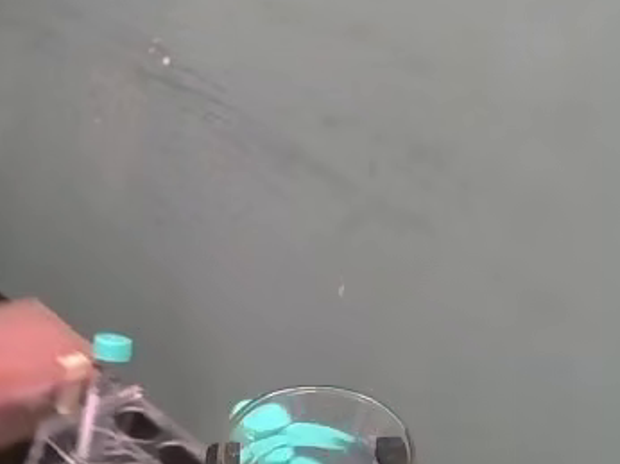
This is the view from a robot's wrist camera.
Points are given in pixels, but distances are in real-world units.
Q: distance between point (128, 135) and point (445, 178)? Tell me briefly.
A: Straight-line distance, point (128, 135) to point (445, 178): 40.8 cm.
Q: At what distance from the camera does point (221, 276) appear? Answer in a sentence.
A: Looking through the camera, point (221, 276) is about 83.8 cm away.
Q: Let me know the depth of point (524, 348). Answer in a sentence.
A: Relative to the camera, point (524, 348) sits at a depth of 67.3 cm.
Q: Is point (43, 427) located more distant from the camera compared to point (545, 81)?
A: No.
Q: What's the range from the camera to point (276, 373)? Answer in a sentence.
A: In camera coordinates, point (276, 373) has a depth of 82.7 cm.
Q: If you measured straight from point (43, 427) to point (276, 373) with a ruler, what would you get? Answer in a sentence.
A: Point (43, 427) and point (276, 373) are 40.3 cm apart.
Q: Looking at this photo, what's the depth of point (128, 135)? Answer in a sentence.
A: Point (128, 135) appears at a camera distance of 86.5 cm.
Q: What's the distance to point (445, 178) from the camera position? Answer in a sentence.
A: The camera sees point (445, 178) at a depth of 67.5 cm.
